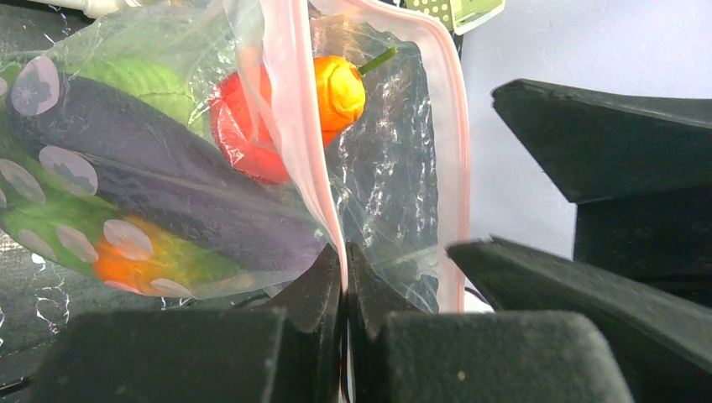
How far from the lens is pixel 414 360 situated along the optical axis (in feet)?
0.102

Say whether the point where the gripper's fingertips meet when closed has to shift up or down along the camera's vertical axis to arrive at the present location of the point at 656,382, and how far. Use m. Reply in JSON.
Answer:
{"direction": "down", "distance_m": 0.026}

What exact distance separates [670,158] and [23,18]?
392 millimetres

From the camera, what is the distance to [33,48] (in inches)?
10.35

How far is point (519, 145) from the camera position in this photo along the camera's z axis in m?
0.737

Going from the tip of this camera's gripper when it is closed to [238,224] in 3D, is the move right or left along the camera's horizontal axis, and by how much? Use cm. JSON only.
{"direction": "left", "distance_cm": 4.4}

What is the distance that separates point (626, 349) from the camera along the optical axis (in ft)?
0.294

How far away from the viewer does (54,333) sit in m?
0.299

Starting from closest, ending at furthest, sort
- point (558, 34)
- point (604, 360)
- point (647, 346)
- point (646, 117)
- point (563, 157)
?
point (604, 360) < point (647, 346) < point (646, 117) < point (563, 157) < point (558, 34)

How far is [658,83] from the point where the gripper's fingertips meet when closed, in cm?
70.5

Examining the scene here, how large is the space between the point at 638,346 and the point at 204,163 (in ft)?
0.487

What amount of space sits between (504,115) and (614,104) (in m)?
0.037

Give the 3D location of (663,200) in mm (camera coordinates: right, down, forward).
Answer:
(129, -2, 147)

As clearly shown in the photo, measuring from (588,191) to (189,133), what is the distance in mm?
173

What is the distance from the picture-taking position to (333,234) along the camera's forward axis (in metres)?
0.107

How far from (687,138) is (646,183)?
26mm

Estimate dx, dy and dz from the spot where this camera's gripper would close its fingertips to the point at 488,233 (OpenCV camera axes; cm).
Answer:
(31.1, 4.6, 65.7)

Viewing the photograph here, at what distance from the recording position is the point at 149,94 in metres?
0.137

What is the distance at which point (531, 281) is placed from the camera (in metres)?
0.095

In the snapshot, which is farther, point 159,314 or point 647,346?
point 647,346

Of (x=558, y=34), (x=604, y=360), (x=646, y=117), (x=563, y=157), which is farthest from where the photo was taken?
(x=558, y=34)

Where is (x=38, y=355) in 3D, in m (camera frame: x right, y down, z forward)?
(-0.255, 0.124, 0.294)

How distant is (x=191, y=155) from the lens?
0.465 feet

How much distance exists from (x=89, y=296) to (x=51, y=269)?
0.039 m

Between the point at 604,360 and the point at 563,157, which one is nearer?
the point at 604,360

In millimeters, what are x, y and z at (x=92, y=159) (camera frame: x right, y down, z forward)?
(-103, -18, 144)
